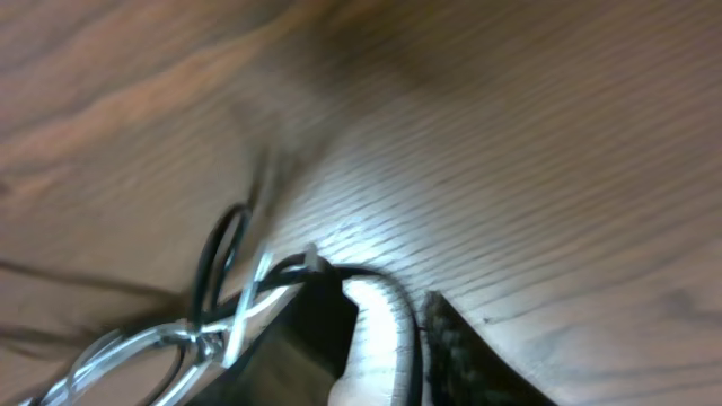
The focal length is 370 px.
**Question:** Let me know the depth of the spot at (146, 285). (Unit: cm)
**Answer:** 19.2 centimeters.

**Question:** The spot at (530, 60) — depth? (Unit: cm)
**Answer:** 14.8 centimeters.

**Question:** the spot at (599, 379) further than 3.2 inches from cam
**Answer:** Yes.

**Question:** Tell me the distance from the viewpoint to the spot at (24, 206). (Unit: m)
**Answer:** 0.180 meters.

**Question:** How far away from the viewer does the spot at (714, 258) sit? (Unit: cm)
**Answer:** 17.3 centimeters.

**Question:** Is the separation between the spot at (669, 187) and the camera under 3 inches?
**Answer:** No.

